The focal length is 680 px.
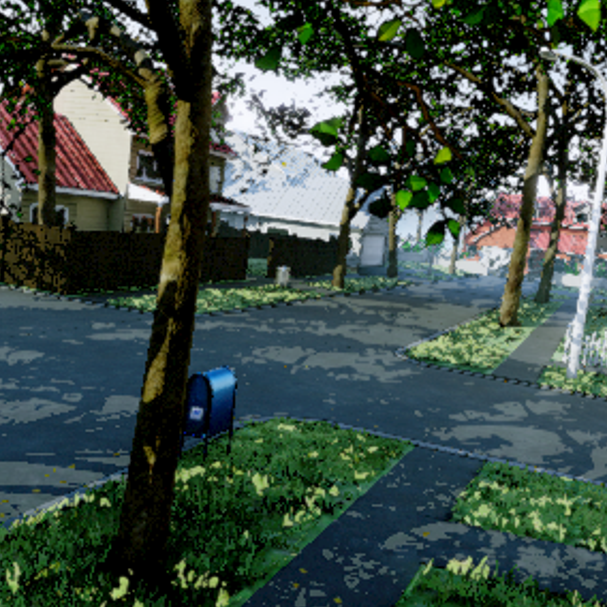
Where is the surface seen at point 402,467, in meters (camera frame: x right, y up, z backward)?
(1.60, -2.52, -10.51)

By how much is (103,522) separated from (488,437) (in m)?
7.11

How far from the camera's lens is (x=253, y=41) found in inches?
1176

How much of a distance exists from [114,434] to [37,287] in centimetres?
1546

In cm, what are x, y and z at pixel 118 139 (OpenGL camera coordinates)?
(-830, 769, -3366)

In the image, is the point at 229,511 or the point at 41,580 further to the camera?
the point at 229,511

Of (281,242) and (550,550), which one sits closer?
(550,550)

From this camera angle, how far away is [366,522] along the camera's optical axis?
27.6 ft

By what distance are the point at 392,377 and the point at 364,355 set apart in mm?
2408

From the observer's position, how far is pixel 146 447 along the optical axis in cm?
668

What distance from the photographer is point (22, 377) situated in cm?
1387

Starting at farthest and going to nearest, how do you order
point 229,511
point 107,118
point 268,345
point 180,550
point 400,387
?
point 107,118
point 268,345
point 400,387
point 229,511
point 180,550

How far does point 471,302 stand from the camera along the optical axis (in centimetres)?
3755

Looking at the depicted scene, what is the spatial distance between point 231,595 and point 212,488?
2499 mm

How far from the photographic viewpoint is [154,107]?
6881 millimetres

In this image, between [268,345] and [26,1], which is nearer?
[26,1]

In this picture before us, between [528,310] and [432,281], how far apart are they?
1466 centimetres

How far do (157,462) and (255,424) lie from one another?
5.39 metres

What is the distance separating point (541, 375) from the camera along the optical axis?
736 inches

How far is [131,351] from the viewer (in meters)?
16.9

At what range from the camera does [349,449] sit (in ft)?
35.7

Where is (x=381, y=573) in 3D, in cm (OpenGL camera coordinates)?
(87, -282, -720)

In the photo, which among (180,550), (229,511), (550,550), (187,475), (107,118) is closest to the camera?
(180,550)
